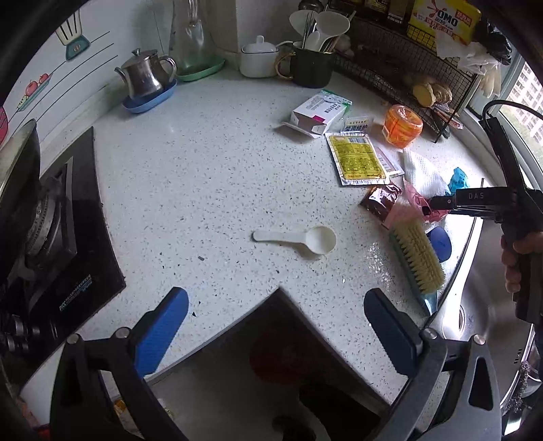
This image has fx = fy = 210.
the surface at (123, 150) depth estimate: 0.266 m.
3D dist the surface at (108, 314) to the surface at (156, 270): 0.086 m.
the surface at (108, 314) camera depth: 0.166 m.
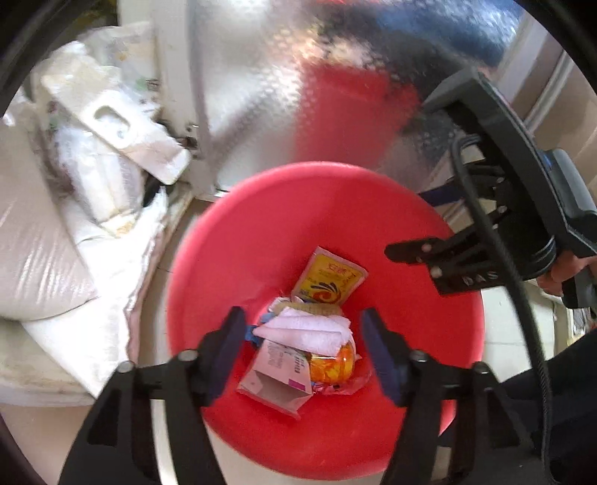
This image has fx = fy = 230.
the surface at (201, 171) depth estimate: 0.300 m.
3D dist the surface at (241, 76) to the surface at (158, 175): 0.167 m.
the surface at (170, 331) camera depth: 0.105 m.
